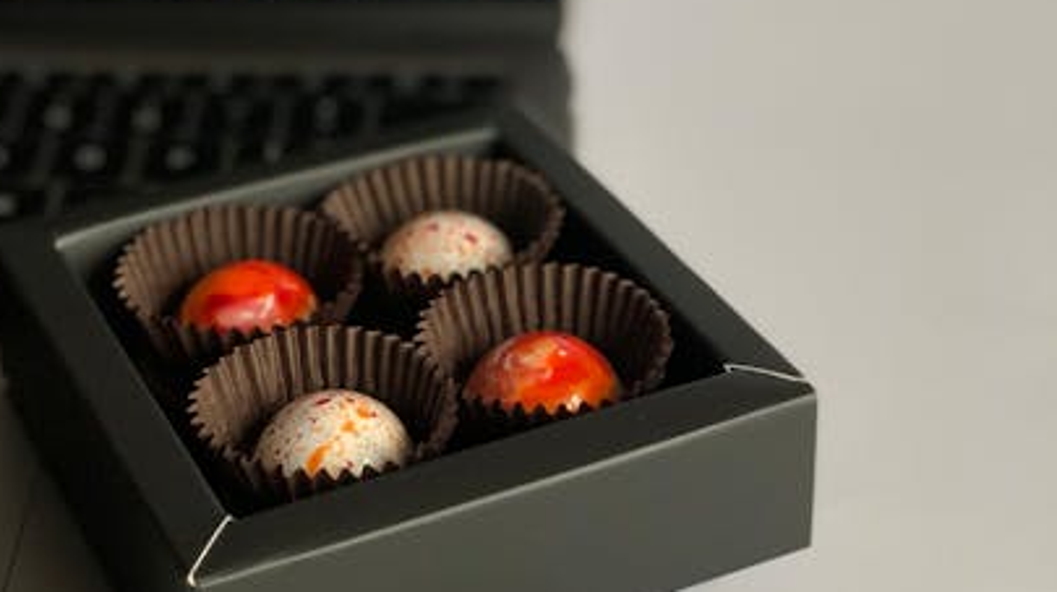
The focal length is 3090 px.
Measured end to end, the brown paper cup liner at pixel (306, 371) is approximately 43 millimeters.
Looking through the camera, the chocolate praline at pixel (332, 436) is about 491 millimeters away.
